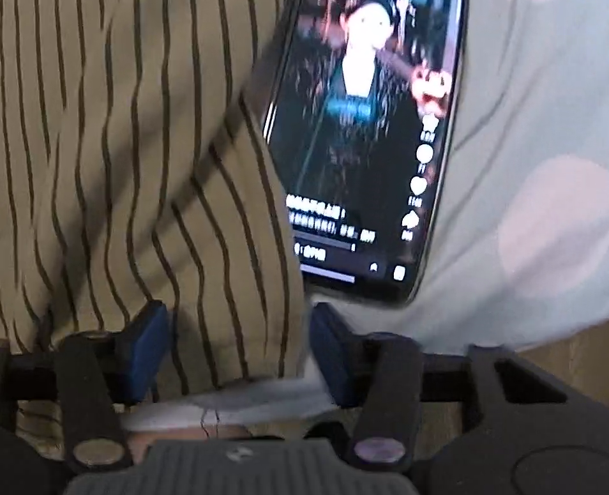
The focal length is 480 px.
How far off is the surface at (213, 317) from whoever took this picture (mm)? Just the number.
161
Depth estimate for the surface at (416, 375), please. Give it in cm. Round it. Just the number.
8
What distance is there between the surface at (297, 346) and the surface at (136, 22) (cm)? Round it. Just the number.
13
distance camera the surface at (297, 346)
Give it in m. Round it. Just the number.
0.16
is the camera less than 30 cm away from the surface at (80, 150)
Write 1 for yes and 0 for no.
1
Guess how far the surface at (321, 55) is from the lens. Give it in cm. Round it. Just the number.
16
